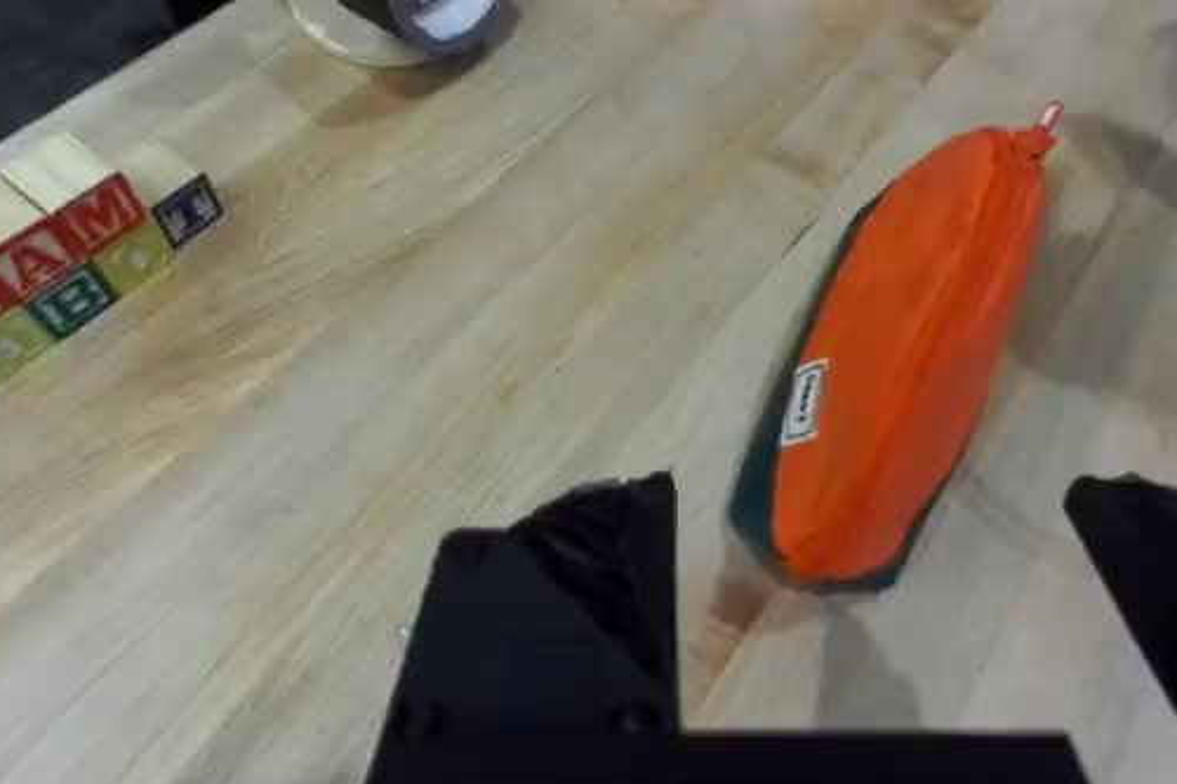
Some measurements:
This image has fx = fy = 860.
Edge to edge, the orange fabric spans 0.076 m.
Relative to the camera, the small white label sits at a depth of 0.358 m.
